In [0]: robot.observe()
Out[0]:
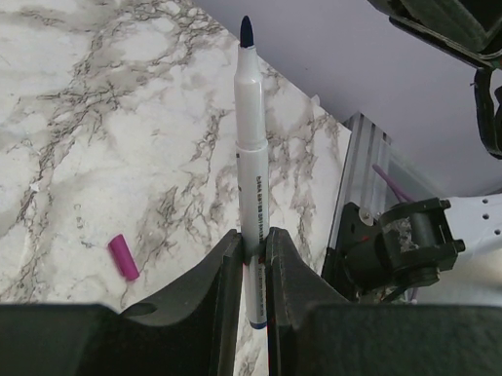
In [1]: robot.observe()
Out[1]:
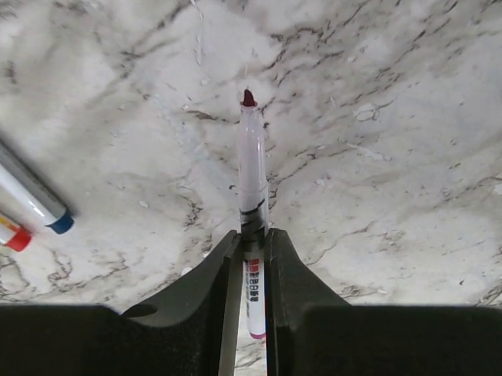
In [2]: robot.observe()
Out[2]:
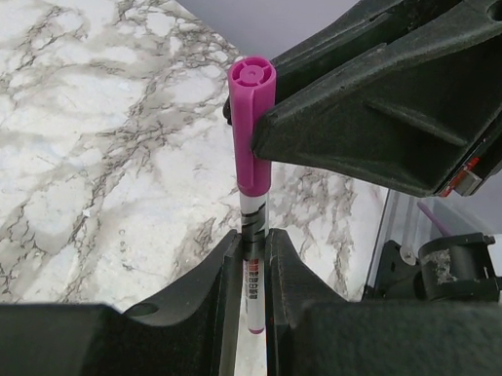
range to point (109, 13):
526 mm
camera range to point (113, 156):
414 mm
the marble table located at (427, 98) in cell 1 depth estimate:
130 mm
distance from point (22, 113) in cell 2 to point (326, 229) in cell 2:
367 mm
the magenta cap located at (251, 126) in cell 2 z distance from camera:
102 mm
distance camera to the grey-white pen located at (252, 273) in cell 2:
153 mm
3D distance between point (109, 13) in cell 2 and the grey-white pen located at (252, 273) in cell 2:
499 mm
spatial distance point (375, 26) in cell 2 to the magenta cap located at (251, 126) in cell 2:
52 mm
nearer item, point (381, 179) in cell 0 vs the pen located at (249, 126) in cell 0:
the pen located at (249, 126) in cell 0
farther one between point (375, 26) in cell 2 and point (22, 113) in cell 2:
point (22, 113) in cell 2
